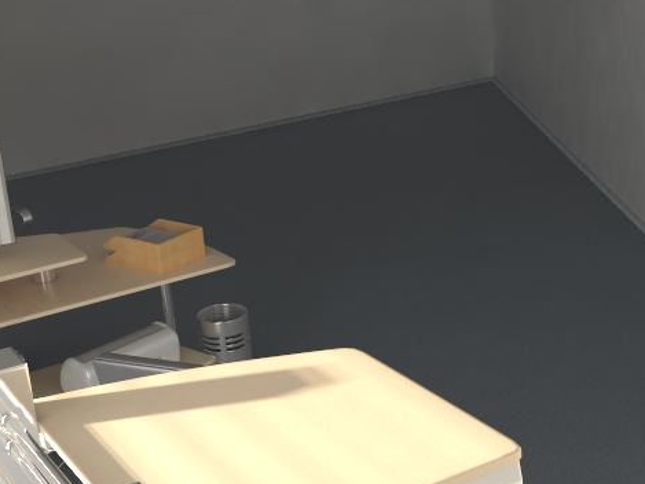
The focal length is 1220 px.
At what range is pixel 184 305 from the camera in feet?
20.1

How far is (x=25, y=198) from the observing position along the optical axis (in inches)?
323

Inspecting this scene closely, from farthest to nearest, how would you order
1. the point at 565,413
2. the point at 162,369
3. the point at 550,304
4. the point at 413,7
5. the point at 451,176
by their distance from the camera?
the point at 413,7
the point at 451,176
the point at 550,304
the point at 565,413
the point at 162,369

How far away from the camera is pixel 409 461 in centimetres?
151

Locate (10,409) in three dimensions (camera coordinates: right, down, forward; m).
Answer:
(-0.42, 0.23, 1.67)

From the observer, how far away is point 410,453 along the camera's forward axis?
1528 millimetres

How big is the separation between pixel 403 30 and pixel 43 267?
6.46 meters

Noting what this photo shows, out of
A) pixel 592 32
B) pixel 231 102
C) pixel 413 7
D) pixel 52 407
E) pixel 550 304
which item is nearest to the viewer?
pixel 52 407

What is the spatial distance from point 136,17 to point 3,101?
114cm

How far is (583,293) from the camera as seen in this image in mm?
5861

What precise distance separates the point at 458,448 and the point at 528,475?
2.89 m

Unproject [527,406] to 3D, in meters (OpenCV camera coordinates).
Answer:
(0.81, 0.65, 4.80)

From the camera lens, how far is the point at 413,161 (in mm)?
8342

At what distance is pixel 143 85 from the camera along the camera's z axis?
9.05m

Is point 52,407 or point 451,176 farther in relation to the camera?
point 451,176

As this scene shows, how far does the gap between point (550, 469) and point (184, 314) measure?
2290 mm

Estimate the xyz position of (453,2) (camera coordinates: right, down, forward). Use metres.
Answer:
(1.10, -2.02, 10.28)

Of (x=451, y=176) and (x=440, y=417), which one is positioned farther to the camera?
(x=451, y=176)

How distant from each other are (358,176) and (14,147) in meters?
2.49

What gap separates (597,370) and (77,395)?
3.62 meters

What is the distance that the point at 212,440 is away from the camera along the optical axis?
160 cm

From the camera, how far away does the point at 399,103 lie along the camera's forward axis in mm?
10057

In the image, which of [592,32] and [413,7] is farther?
[413,7]
